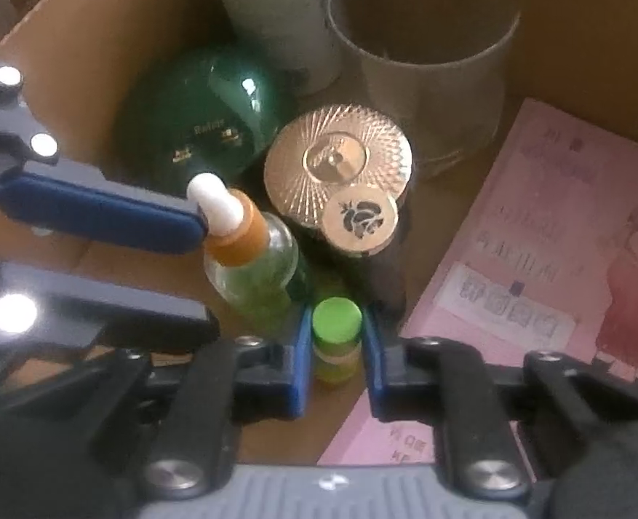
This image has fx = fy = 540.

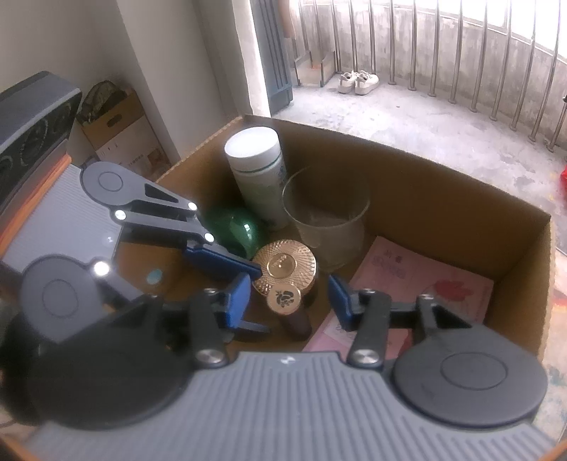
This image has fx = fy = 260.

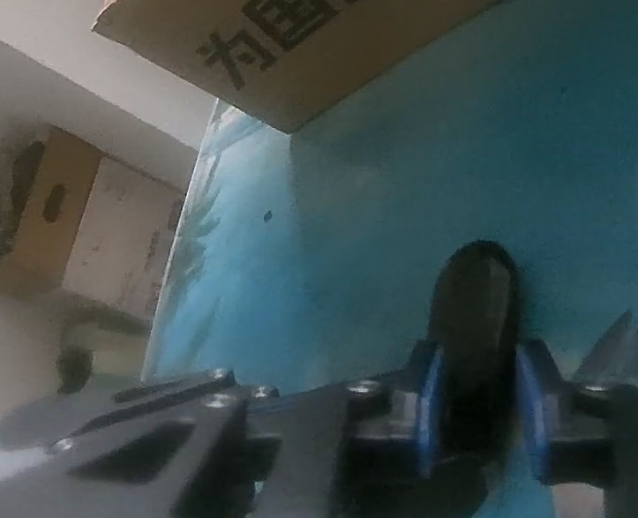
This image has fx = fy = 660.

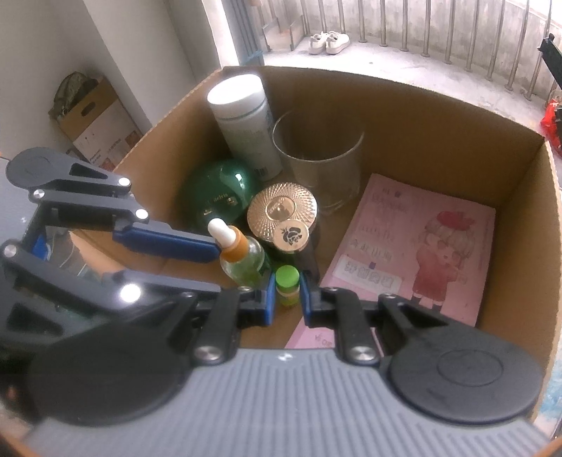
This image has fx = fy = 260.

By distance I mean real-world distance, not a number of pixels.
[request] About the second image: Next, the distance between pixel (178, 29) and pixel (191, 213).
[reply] Somewhere around 99.0 centimeters.
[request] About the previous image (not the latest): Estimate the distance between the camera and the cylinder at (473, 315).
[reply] Approximately 15.4 centimeters.
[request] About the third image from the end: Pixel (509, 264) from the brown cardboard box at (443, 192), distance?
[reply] I get 10.1 centimeters.
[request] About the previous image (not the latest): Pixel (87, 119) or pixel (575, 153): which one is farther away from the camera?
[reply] Looks like pixel (87, 119).
